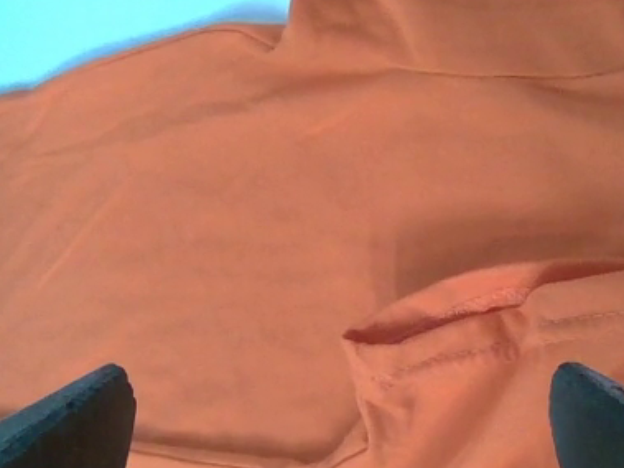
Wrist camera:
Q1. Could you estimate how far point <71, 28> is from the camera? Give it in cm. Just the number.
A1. 38.6

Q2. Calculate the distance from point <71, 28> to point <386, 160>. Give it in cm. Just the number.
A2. 21.2

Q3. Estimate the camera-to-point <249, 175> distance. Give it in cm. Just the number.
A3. 30.4

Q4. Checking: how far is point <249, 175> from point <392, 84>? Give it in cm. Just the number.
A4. 7.5

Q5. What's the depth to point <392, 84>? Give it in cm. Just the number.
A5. 26.3

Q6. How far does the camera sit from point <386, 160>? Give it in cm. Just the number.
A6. 26.3

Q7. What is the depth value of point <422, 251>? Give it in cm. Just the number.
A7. 25.2

